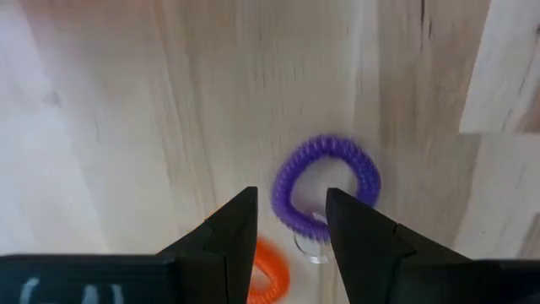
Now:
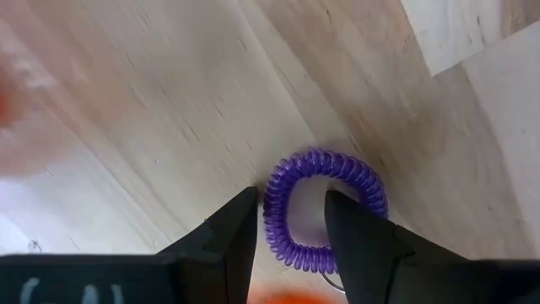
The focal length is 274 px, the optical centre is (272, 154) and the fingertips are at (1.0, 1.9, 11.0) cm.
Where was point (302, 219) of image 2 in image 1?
[307, 189]
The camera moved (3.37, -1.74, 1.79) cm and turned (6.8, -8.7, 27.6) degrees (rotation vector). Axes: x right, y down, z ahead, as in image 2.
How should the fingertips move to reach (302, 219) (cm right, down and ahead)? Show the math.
In image 1: (307, 189)
Lens distortion: small
With the camera's turn undone = (307, 189) rotated by (-6.8, 8.7, -27.6) degrees = (371, 192)
Disparity in x = 371 − 302 = 69 px
Pixels from centre = 371 − 272 = 99 px
Depth = (focal length × move right − pixels from centre × move ahead) / disparity = (274 × 3.37 − 99 × 1.79) / 69 = (923.38 − 177.21) / 69 = 746.17 / 69 = 10.8 cm
Right of the camera = (x − centre x) × depth / focal length = (302 − 272) × 10.8 / 274 = 1.2 cm
Down from the camera = (y − centre y) × depth / focal length = (219 − 154) × 10.8 / 274 = 2.6 cm
From the fingertips = (right, down, depth) − fingertips = (1.2, 2.6, 10.8) − (1.0, 1.9, 11.0) = (0.2, 0.7, -0.2) cm
Would closing now pinch that exact spot? yes
